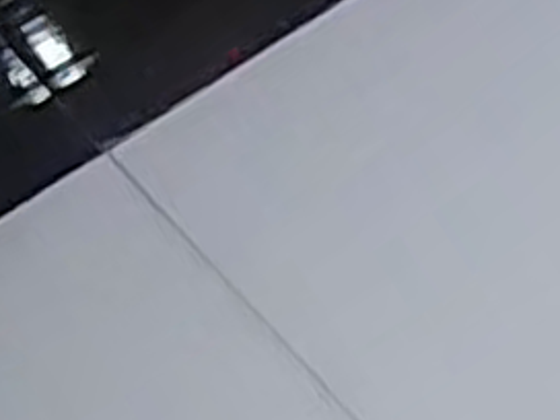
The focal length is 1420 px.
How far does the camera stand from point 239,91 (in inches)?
40.81

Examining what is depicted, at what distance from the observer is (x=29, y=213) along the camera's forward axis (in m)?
0.975

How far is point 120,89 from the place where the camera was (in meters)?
1.200

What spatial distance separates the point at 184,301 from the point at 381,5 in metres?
0.276

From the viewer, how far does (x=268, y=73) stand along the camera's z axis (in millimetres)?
1043

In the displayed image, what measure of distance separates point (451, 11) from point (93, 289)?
0.346 m

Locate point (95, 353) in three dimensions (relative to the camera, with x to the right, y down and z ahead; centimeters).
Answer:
(-12.6, 9.8, 97.8)

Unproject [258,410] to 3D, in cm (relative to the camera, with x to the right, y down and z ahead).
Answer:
(-1.5, 13.8, 98.1)

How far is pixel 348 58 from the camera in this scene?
1062 mm

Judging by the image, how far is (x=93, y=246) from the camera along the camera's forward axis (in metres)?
0.980

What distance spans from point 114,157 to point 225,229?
0.312ft

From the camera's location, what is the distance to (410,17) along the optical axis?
1.075 metres

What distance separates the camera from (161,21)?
118.9 centimetres

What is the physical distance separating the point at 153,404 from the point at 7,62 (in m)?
0.298

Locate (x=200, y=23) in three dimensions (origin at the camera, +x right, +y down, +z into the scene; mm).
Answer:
(-67, -159, 1216)

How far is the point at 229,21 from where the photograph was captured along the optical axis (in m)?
1.231

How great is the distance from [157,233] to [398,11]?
0.843 ft

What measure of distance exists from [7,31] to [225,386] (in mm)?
321
